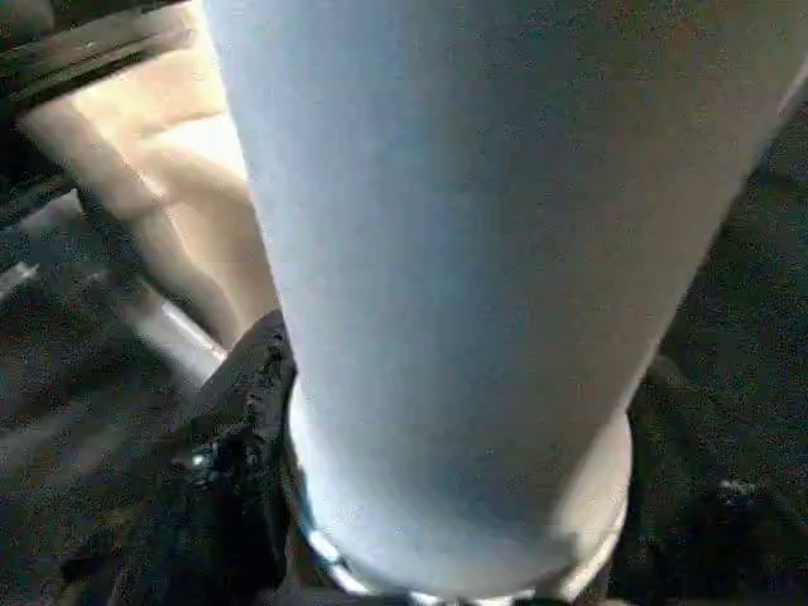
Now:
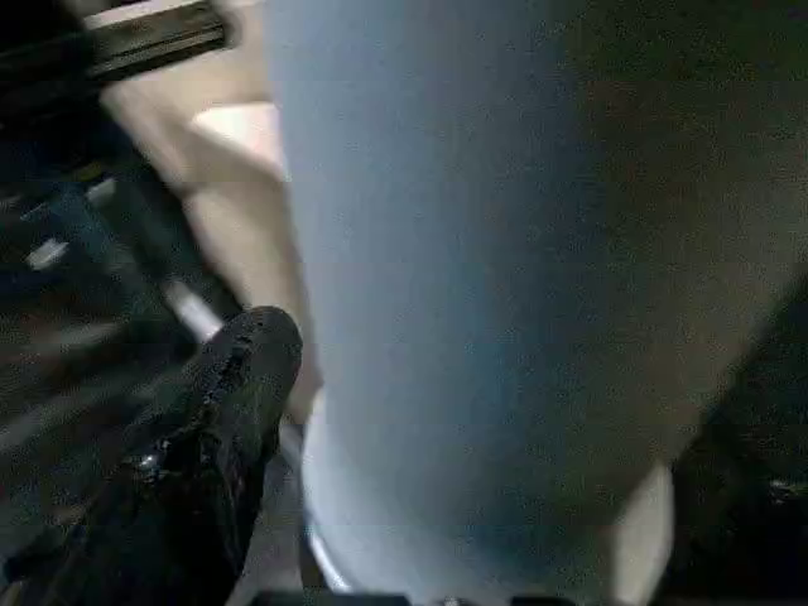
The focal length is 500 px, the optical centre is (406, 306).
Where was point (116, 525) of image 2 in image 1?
on the gripper
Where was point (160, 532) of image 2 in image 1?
on the gripper
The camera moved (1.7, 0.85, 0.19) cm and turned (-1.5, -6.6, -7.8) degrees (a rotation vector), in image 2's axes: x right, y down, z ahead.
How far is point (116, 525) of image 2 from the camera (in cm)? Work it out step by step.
In image 1: it moves with the camera, so can't triangulate
Estimated depth: about 5.6 cm
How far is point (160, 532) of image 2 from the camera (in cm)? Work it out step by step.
In image 1: it moves with the camera, so can't triangulate
Estimated depth: about 6.0 cm
